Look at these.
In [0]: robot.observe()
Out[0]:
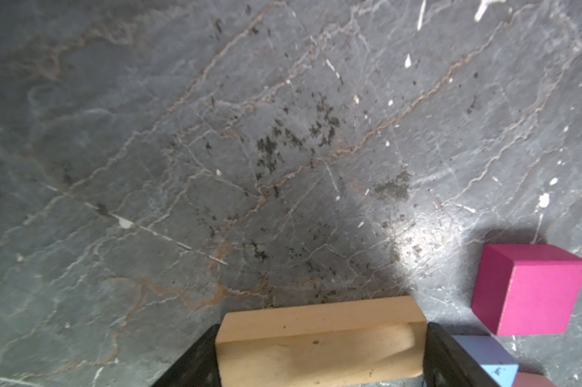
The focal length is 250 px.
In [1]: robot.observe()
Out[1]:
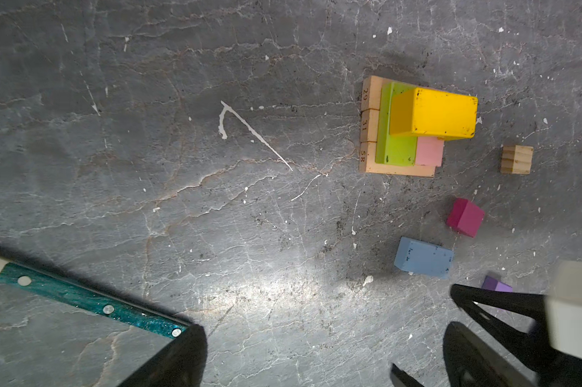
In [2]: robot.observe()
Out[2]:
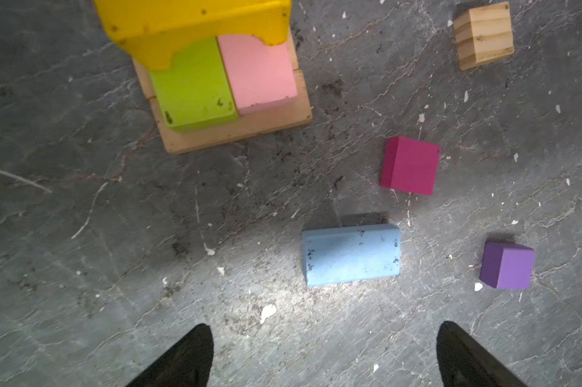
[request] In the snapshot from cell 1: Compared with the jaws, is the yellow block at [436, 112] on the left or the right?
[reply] I'm going with right.
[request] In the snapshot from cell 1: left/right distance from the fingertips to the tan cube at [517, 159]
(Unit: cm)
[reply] It comes to 21.6 centimeters right.
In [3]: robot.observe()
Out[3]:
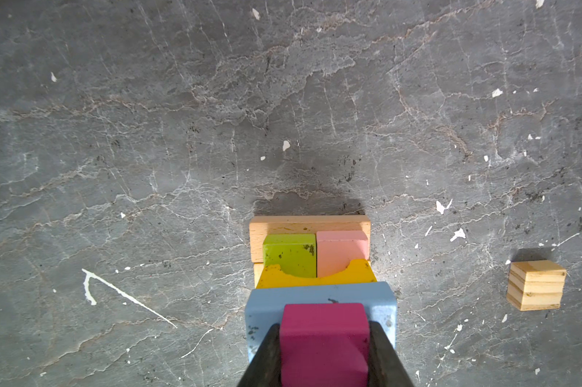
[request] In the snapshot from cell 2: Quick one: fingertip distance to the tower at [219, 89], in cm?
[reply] The tower at [219, 89] is 10.8 centimeters away.
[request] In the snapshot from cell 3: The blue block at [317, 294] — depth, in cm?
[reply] About 10.2 centimeters from the camera.
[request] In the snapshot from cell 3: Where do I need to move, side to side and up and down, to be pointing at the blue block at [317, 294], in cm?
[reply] Move the gripper 0.2 centimeters left and 0.9 centimeters up.
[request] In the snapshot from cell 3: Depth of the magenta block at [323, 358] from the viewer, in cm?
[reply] It's roughly 8.0 centimeters from the lens.
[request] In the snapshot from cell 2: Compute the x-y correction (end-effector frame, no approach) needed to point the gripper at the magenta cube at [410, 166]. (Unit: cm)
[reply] Move 5.3 centimeters right and 3.8 centimeters up to align with the magenta cube at [410, 166].
